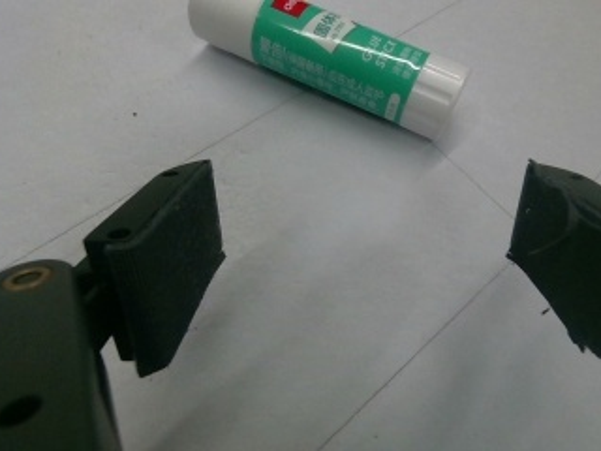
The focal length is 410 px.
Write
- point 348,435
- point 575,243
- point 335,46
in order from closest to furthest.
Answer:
point 575,243
point 348,435
point 335,46

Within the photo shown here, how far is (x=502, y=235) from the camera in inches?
4.94

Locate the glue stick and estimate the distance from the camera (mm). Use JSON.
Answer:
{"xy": [327, 59], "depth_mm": 130}

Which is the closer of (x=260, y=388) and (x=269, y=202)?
(x=260, y=388)

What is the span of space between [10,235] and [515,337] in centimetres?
15.1

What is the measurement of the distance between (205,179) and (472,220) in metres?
0.084

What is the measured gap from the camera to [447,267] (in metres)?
0.121

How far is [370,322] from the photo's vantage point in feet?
0.377

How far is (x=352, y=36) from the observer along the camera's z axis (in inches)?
5.03

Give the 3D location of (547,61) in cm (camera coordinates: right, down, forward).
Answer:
(10.1, -6.7, 15.7)

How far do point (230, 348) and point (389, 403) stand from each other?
45 mm

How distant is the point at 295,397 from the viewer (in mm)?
107

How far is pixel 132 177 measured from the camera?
0.136 meters

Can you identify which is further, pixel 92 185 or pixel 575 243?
pixel 92 185

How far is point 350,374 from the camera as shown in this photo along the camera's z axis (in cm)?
10.9

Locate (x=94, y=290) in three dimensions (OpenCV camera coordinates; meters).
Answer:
(-0.036, 0.011, 0.074)

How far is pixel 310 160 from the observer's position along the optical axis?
0.138m
